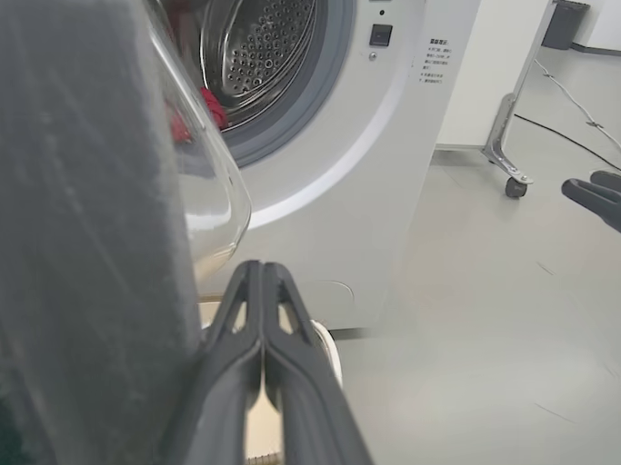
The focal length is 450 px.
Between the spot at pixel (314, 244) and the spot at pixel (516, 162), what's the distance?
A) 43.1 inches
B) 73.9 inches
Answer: A
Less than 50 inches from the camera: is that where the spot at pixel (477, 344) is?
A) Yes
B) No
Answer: A
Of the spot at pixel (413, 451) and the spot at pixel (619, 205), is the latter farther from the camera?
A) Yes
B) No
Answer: B
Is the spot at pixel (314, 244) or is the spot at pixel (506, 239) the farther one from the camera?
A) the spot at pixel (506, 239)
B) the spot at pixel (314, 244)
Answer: A
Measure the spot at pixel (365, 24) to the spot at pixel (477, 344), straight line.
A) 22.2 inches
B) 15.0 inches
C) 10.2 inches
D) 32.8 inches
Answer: A
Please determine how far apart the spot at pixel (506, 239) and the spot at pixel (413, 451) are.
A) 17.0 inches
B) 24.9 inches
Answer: B
